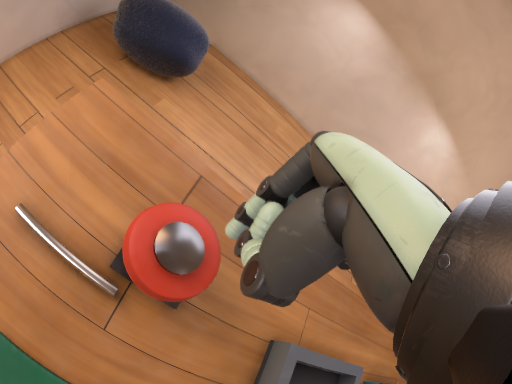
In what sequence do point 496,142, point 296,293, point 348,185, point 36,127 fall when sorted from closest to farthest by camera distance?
point 348,185
point 296,293
point 36,127
point 496,142

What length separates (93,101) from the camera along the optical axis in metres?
0.331

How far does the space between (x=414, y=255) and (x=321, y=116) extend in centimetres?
219.7

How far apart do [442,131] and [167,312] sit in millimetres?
2358

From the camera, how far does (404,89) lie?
155.6 centimetres

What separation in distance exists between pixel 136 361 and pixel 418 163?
252.3cm

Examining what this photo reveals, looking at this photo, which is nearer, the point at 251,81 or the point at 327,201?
the point at 327,201

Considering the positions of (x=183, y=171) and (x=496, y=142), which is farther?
(x=496, y=142)

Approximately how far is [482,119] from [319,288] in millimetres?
2222

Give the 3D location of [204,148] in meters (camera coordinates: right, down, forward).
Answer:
(-0.310, -0.261, 1.391)

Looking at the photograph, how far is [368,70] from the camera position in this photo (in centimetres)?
158.0

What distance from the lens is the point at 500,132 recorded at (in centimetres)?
131.1

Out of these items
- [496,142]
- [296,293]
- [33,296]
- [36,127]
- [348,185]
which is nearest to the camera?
[348,185]

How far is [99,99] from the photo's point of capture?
34.0 centimetres

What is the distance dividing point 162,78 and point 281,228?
164.3cm

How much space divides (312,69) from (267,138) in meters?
0.717

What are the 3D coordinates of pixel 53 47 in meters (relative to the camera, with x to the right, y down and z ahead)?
(-1.298, -0.926, 0.923)

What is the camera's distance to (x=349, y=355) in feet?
1.532

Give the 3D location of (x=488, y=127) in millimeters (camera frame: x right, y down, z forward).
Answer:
(2105, -584, 1358)

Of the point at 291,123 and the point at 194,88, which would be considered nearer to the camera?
the point at 194,88

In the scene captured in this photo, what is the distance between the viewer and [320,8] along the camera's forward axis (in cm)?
136.0

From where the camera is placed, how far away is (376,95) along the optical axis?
170.1 cm

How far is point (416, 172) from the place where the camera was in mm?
2037
